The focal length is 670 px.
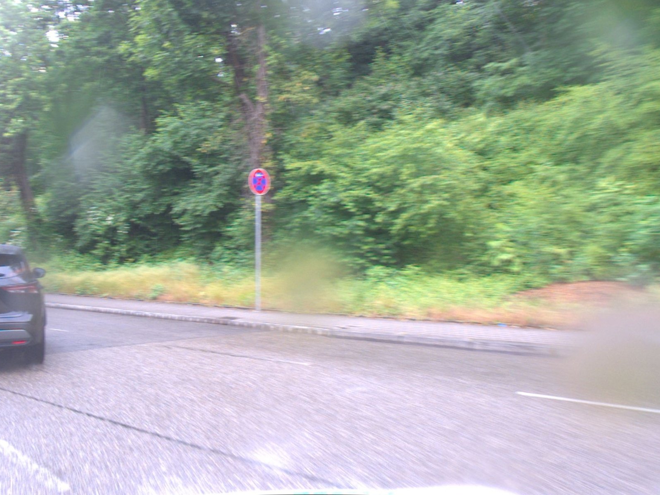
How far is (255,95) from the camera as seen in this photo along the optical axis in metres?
20.5

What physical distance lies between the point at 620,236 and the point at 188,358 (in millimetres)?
10230

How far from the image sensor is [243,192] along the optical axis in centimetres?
2270

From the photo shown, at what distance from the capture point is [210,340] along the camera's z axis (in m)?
11.6

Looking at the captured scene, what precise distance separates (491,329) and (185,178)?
16.5 meters

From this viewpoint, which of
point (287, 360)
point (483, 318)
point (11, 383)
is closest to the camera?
point (11, 383)

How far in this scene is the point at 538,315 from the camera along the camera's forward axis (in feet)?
39.6

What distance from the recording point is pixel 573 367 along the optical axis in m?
8.86

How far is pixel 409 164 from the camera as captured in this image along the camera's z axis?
16.3 metres

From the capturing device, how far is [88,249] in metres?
29.4

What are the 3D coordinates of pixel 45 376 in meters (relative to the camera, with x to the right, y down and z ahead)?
(-3.43, 1.49, 7.94)

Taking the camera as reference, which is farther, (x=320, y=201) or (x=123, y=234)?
(x=123, y=234)

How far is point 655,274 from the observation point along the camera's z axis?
14.0 m

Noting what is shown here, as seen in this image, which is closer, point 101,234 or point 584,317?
point 584,317

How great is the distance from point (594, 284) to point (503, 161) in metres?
6.01

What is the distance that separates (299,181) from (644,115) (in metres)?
9.45

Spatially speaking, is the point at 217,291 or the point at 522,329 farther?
the point at 217,291

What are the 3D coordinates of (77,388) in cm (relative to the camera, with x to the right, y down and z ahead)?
(-277, 147, 725)

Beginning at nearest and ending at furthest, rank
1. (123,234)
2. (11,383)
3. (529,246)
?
1. (11,383)
2. (529,246)
3. (123,234)

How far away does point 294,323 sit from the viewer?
13496mm

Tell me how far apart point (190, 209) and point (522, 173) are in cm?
1055

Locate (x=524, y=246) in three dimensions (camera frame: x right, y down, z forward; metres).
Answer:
(4.57, -0.03, 15.78)

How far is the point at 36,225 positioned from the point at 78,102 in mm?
10136
